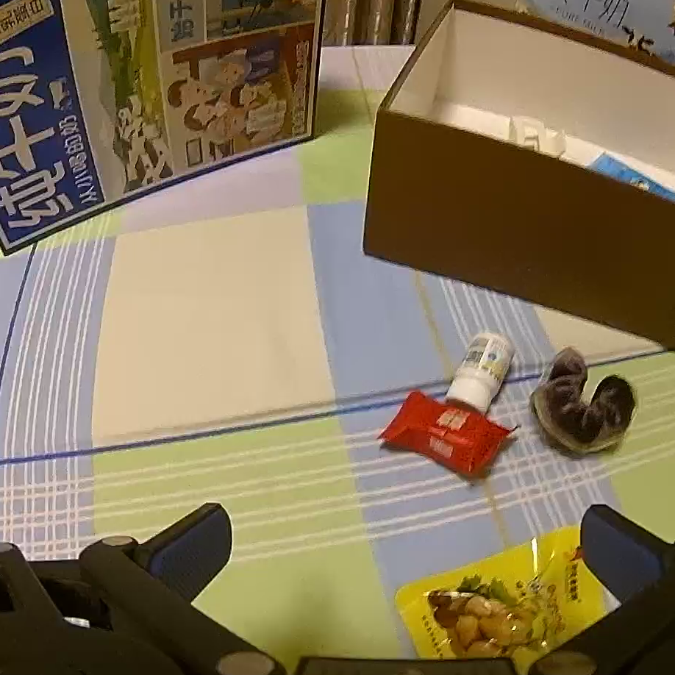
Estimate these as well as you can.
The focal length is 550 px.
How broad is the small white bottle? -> Maybe 0.026 m.
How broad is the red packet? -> Maybe 0.031 m.
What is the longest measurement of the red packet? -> It measures roughly 0.058 m.
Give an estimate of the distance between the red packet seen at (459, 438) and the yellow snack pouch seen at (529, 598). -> About 0.089 m.
